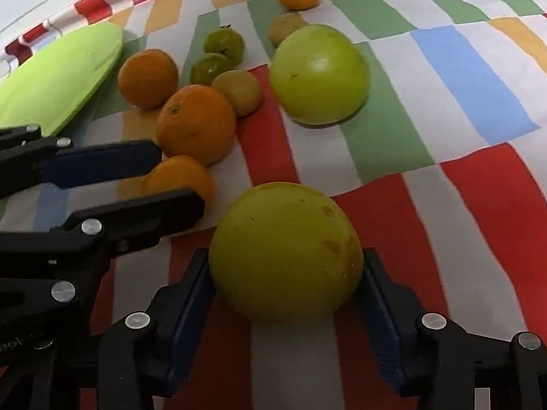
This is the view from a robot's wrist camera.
Tell me whether the large yellow-green fruit at pixel x=284, y=251 has to head closer to the camera or farther from the camera to reach the green round fruit at pixel x=318, y=72. Farther.
Does the large yellow-green fruit at pixel x=284, y=251 appear to the left or to the right of the green plate at pixel x=53, y=84 in the frame? Right.
Does the large yellow-green fruit at pixel x=284, y=251 span more than 2 centimetres in width? (Y/N) Y.
To be placed on the large yellow-green fruit at pixel x=284, y=251, does the green plate at pixel x=53, y=84 have to go down or up in the frame? Down.
Assuming the large yellow-green fruit at pixel x=284, y=251 stays put, should the green round fruit at pixel x=318, y=72 be carried down or up in the picture to reach it? Down.
Along the camera's depth axis, is the green plate at pixel x=53, y=84 closer or farther than the large yellow-green fruit at pixel x=284, y=251? Farther.
Moving the orange at pixel x=198, y=121 toward the green plate at pixel x=53, y=84: is that a move to the left or to the right in this view? Left.
Is the green round fruit at pixel x=318, y=72 narrow enough relative to a 7 centimetres gripper opening? (Y/N) Y.
